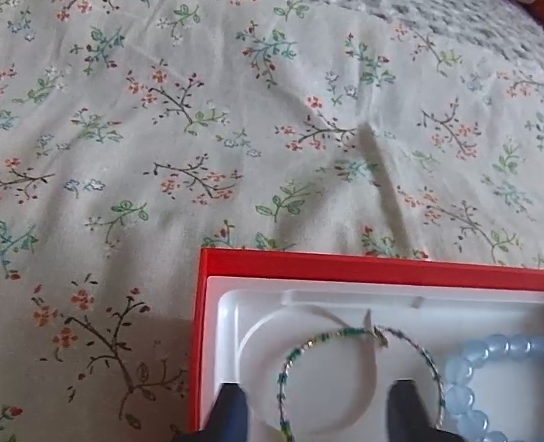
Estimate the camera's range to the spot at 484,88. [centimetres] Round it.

37 centimetres

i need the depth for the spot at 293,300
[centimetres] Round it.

17 centimetres

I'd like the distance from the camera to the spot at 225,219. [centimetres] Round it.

25 centimetres

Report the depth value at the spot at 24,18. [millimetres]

327 millimetres

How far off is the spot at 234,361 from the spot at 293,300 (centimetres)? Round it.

3 centimetres

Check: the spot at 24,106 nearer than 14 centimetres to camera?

no

